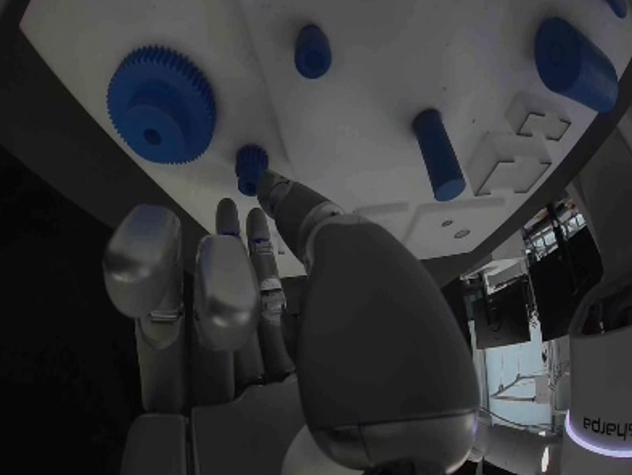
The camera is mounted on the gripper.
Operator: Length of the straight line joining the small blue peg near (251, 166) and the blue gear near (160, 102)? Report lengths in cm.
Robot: Straight line: 6.2 centimetres.
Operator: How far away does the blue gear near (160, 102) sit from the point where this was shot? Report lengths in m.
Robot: The blue gear near (160, 102) sits about 0.078 metres away.
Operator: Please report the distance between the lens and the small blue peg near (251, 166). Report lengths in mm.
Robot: About 127 millimetres.
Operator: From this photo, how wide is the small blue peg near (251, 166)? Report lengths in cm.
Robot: Approximately 2.0 centimetres.
